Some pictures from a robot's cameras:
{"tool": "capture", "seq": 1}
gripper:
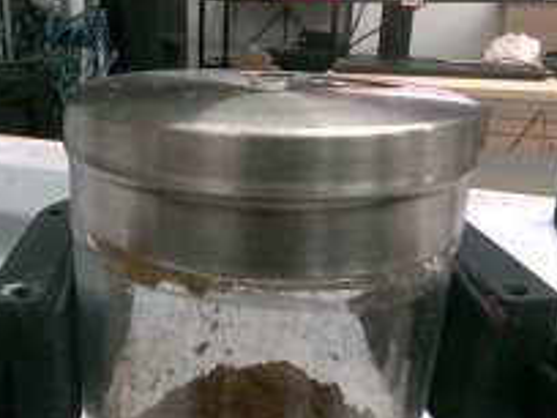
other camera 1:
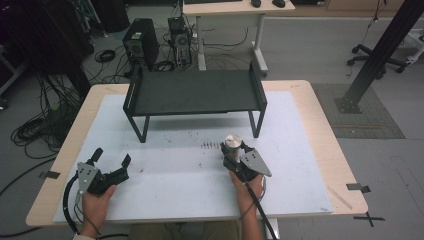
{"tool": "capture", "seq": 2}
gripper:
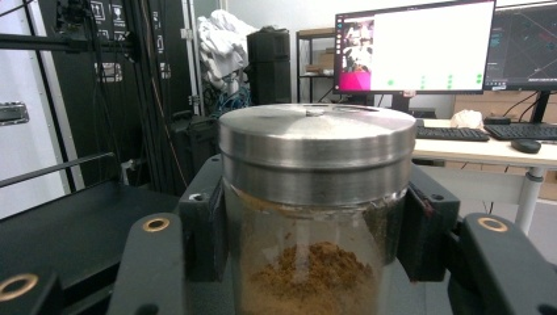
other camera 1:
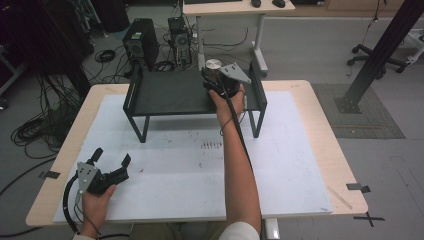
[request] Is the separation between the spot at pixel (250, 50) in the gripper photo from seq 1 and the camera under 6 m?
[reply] yes
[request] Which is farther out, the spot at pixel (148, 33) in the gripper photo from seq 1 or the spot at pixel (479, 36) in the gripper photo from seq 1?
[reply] the spot at pixel (479, 36) in the gripper photo from seq 1
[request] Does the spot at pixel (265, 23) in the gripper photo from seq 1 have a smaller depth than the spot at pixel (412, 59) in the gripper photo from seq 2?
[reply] no
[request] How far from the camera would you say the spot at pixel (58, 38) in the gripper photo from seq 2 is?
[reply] 0.90 m
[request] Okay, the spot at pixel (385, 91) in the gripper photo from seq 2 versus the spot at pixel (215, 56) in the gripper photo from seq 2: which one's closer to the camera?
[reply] the spot at pixel (385, 91) in the gripper photo from seq 2
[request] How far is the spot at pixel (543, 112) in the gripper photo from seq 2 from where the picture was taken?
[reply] 1.19 m
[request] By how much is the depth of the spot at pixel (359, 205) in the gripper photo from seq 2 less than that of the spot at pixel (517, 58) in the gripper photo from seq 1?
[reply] 1.36 m
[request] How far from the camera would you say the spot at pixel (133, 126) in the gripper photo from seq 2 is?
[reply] 1.85 m
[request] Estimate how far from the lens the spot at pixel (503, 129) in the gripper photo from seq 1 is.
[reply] 2.00 m
